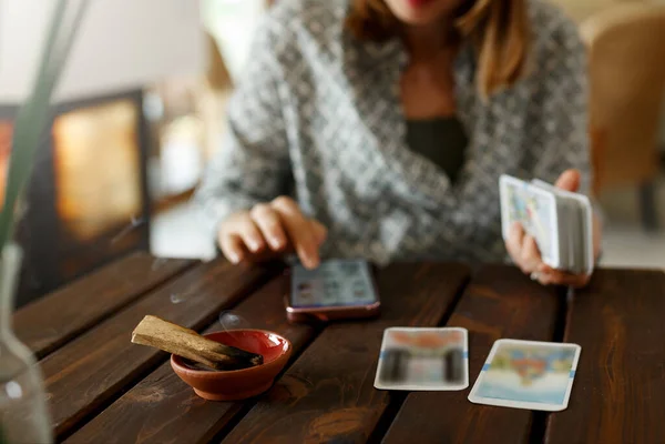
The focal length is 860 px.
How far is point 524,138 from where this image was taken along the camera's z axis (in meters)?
1.53

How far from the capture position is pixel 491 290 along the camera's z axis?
43.3 inches

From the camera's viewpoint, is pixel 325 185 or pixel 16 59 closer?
pixel 16 59

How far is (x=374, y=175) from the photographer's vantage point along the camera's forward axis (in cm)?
149

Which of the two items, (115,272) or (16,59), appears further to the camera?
(115,272)

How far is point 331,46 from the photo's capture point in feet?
4.90

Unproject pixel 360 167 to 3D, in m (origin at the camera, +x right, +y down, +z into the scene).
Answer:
(0.05, -0.10, 1.49)

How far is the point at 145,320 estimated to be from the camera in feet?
2.73

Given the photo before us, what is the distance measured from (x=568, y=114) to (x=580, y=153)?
72 mm

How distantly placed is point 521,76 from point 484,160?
0.52ft

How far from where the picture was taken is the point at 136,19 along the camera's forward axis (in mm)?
938

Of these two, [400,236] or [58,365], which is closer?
[58,365]

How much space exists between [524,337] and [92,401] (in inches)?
18.0

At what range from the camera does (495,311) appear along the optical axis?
3.35 ft

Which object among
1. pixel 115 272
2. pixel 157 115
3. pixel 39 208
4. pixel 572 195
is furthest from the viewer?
pixel 157 115

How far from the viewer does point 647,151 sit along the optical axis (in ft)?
10.8

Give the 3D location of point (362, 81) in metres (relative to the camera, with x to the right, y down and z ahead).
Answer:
(0.05, -0.24, 1.50)

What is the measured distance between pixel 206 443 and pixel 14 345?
20 cm

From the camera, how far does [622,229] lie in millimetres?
3475

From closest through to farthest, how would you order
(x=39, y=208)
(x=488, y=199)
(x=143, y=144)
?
(x=488, y=199)
(x=39, y=208)
(x=143, y=144)

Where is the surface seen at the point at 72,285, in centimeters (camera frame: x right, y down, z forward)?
(-35, 9, 117)

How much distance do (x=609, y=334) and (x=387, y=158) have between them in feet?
1.99

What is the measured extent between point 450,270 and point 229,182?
0.45m
